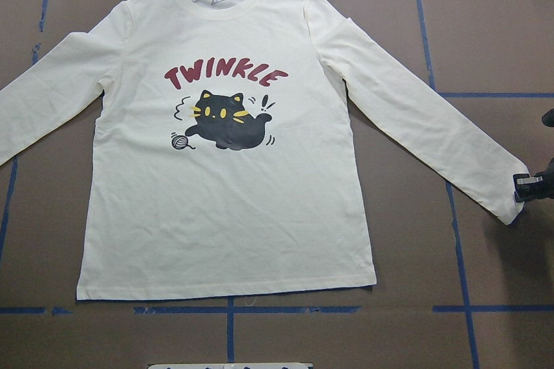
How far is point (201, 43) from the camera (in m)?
0.937
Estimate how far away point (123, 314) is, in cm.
75.5
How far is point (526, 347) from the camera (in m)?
0.745
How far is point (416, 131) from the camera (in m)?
0.876
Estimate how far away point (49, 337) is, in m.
0.738
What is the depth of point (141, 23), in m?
0.951
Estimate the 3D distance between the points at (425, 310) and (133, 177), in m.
0.557
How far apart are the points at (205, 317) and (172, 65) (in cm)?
48.9
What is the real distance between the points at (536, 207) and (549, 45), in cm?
36.0
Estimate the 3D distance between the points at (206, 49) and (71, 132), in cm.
31.2
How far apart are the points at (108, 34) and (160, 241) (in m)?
0.445
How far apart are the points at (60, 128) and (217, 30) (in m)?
0.368
